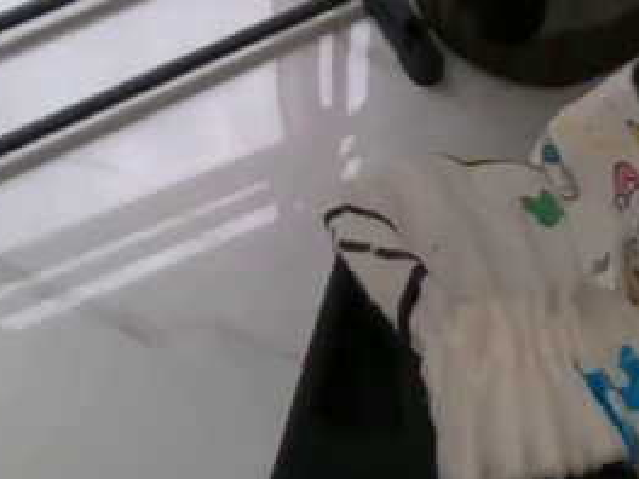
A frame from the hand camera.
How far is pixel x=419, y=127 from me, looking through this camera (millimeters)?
883
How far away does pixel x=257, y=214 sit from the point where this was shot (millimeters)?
842
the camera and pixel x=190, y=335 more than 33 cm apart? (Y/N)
Y
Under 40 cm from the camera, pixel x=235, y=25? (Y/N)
N
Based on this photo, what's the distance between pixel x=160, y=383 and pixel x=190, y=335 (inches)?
2.1
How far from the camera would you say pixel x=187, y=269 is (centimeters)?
81.9
